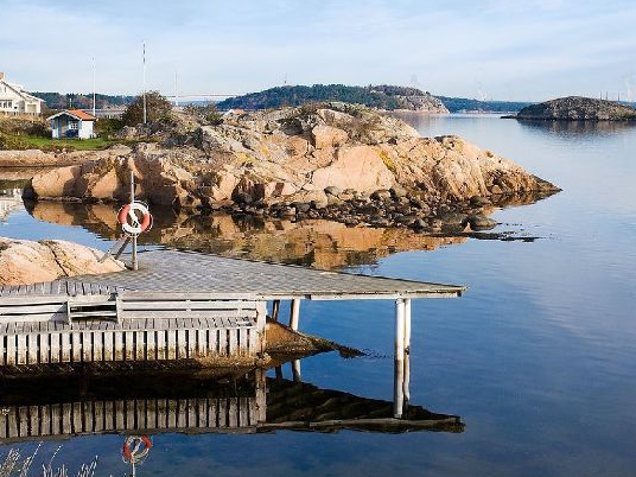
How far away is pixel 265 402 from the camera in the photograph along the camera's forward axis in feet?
71.0

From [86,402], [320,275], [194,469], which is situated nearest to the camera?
[194,469]

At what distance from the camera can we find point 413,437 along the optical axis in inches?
773

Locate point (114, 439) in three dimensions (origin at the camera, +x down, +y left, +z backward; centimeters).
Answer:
(432, 437, -1910)

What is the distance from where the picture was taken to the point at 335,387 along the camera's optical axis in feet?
74.7

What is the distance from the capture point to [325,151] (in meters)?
65.9

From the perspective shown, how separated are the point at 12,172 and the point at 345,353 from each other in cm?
6110

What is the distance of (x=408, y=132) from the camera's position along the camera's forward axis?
78.1 meters

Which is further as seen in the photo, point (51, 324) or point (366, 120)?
point (366, 120)

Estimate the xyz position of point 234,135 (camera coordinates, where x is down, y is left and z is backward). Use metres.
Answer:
(-7.86, 6.40, -68.04)

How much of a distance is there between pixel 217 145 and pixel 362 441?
157 feet

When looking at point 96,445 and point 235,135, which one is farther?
point 235,135

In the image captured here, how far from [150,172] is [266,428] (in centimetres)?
4461

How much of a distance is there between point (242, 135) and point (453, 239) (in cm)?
2512

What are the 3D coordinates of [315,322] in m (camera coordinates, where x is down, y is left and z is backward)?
(2.72, 0.10, -28.79)

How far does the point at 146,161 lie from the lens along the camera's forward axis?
6260 centimetres

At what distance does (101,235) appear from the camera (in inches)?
1904

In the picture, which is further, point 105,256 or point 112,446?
point 105,256

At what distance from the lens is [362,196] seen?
61.8 meters

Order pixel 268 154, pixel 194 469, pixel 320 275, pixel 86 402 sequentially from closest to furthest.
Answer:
pixel 194 469
pixel 86 402
pixel 320 275
pixel 268 154

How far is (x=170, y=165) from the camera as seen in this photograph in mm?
62335

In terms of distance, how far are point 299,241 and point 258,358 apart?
24021 millimetres

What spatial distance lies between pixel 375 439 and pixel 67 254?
11.1 meters
